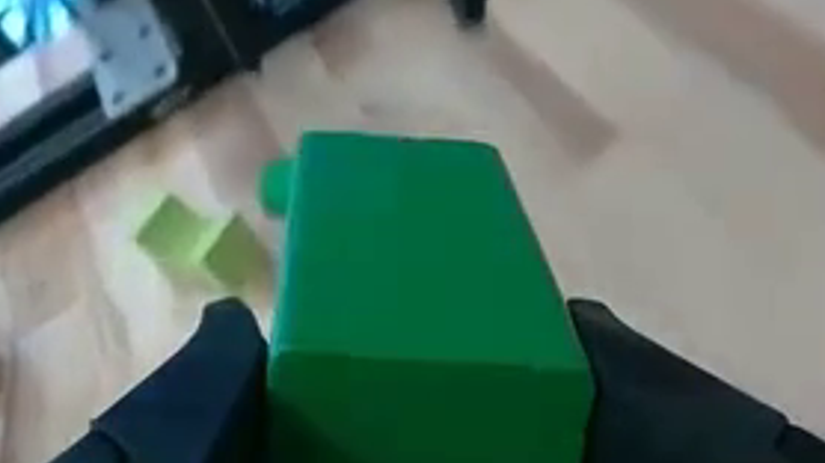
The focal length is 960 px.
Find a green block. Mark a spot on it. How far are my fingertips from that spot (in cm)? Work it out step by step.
Where the fingertips would meet: at (401, 356), depth ≈ 11.0 cm
Green block: at (431, 381), depth ≈ 8.6 cm
Forward = object depth − fingertip depth = 8.6 − 11.0 = -2.4 cm
Right of the fingertips ≈ 0.1 cm
Down from the fingertips ≈ -0.2 cm
Total distance = √(forward² + right² + down²) = √((-2.4)² + 0.1² + (-0.2)²) = 2.4 cm
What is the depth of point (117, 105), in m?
0.576
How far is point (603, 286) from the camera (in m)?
0.369
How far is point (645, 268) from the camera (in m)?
0.366
